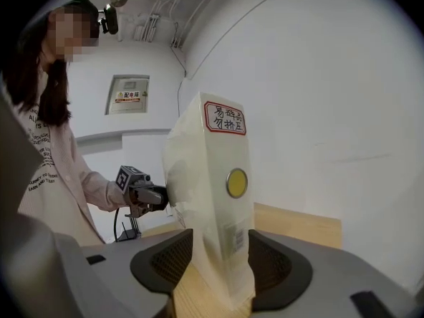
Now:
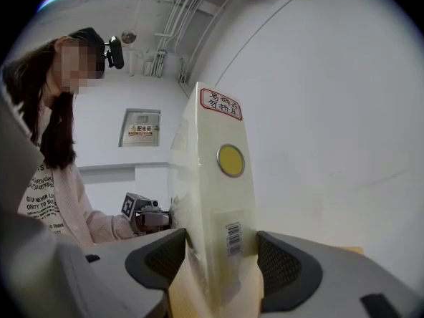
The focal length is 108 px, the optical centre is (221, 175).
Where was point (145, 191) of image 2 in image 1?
[133, 159]
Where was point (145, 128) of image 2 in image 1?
[132, 94]
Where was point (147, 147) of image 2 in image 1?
[135, 114]
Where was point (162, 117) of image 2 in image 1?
[150, 82]
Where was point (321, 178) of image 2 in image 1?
[305, 147]
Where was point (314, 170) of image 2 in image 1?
[299, 139]
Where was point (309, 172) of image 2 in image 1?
[294, 141]
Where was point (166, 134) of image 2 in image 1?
[155, 100]
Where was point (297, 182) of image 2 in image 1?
[282, 149]
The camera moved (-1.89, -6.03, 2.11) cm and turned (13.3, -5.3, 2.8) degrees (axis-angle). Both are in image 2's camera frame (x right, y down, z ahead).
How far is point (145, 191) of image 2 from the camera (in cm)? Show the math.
Same point in image 1: (133, 159)
Lens distortion: too large to triangulate
Estimated depth ≈ 93.2 cm
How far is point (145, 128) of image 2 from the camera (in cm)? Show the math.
Same point in image 1: (132, 94)
Lens distortion: too large to triangulate
Estimated depth ≈ 103.3 cm
